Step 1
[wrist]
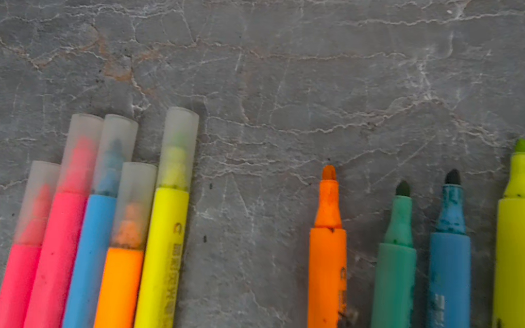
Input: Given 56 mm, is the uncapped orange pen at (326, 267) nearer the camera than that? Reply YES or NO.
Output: NO.
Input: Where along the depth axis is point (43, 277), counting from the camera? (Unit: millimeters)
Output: 151 mm.
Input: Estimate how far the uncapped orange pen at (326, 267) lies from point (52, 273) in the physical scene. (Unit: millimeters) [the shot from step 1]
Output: 116 mm.
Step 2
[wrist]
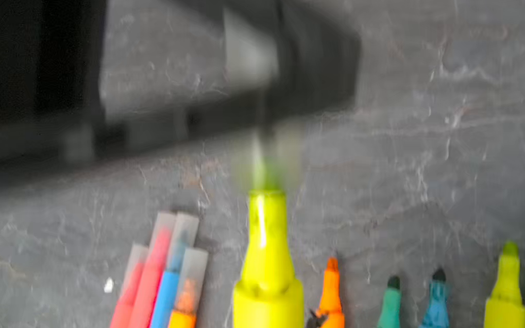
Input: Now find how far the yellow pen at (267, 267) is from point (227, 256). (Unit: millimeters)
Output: 147 mm.
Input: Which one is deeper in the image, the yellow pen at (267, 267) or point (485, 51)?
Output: Point (485, 51).
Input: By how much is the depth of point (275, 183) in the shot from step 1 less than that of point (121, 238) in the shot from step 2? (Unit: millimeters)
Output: 104 mm.
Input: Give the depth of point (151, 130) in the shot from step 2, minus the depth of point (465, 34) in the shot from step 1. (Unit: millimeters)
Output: -105 mm.
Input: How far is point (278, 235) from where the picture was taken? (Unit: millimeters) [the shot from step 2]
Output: 87 mm.
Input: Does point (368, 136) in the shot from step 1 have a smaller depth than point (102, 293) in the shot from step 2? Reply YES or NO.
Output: YES.
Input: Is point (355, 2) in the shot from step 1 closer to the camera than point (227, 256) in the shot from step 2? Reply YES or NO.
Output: YES.
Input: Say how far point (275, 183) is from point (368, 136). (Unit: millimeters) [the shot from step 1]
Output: 48 mm.
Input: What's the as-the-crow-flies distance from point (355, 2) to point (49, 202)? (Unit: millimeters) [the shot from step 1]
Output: 173 mm.
